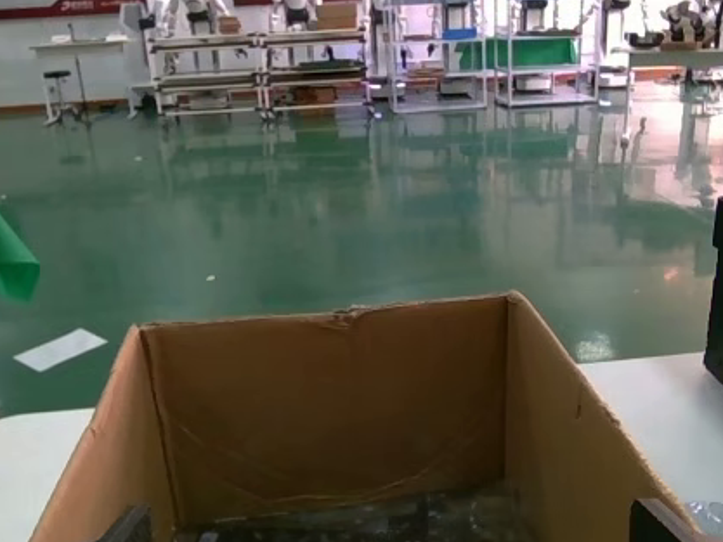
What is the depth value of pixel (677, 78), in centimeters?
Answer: Depth: 664.1 cm.
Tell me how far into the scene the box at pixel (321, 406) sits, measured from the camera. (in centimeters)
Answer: That's 44.9 cm.
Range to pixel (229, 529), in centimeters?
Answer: I'd estimate 45.0 cm.
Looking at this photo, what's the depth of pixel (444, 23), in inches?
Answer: Looks like 226.9 in.
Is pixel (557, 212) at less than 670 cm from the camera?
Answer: Yes.
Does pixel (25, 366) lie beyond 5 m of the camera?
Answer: No.
